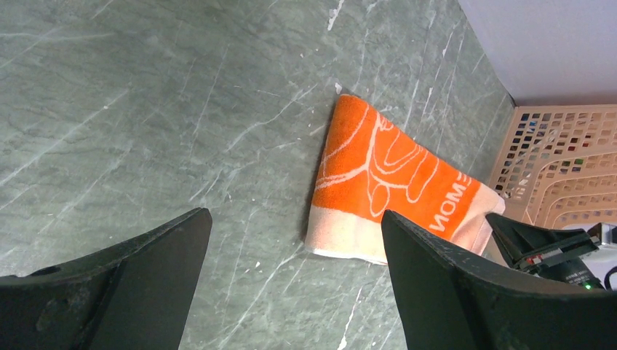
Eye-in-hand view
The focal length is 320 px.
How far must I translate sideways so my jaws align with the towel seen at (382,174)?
right 0.101 m
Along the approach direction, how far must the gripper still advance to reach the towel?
roughly 0.181 m
